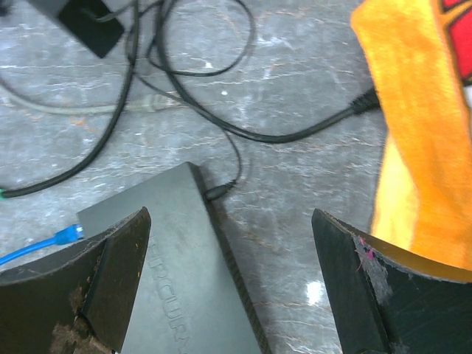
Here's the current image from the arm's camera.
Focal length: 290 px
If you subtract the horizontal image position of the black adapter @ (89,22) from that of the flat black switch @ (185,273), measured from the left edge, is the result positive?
yes
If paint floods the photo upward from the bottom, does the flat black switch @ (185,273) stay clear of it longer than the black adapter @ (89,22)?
no
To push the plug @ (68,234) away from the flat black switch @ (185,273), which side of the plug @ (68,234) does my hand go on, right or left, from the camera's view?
right
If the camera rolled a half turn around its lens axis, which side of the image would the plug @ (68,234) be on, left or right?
right
